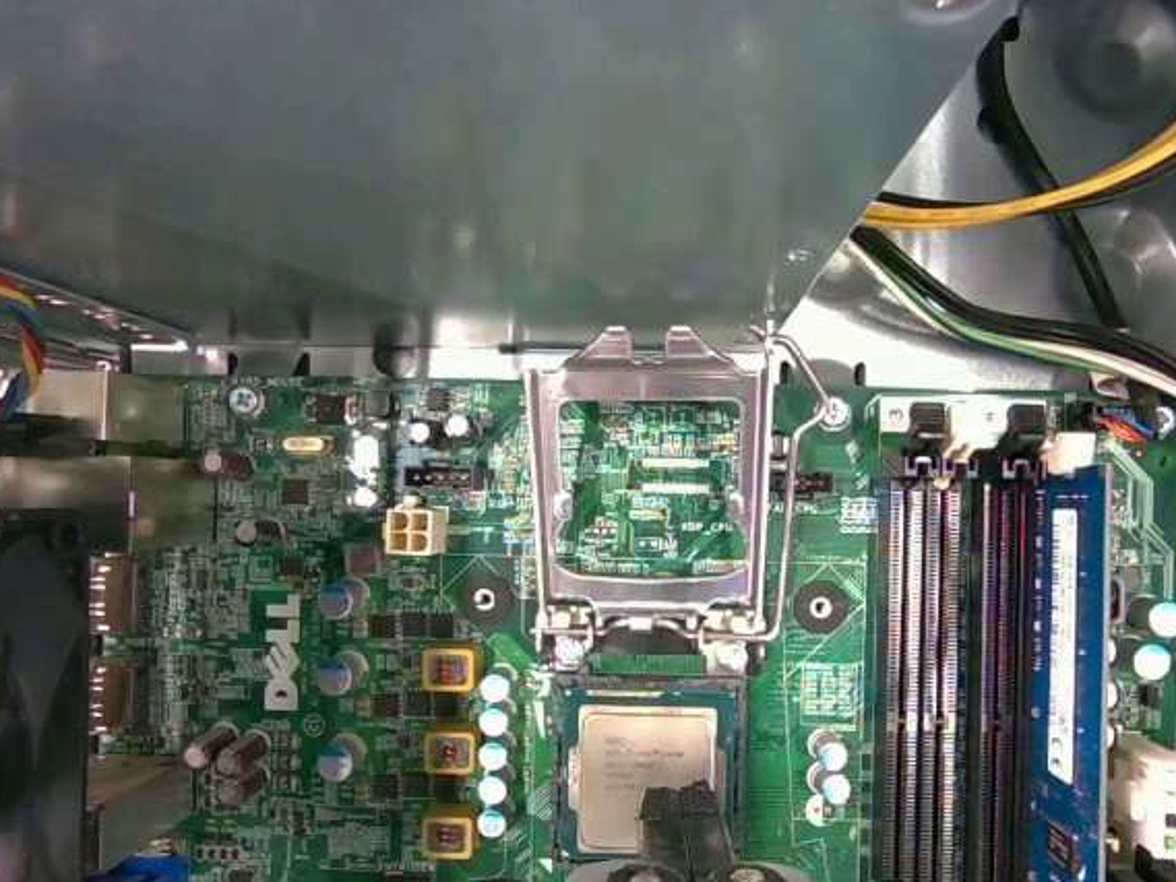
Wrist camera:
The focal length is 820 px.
The silver metal socket bracket wider than 2.3 cm? (Y/N)
Y
To bring the silver metal socket bracket to the green motherboard at (300, 866), should the robot move it toward the left or the right side of the image?
left
Which vertical direction in the frame gets the green motherboard at (300, 866) over to the silver metal socket bracket?
up
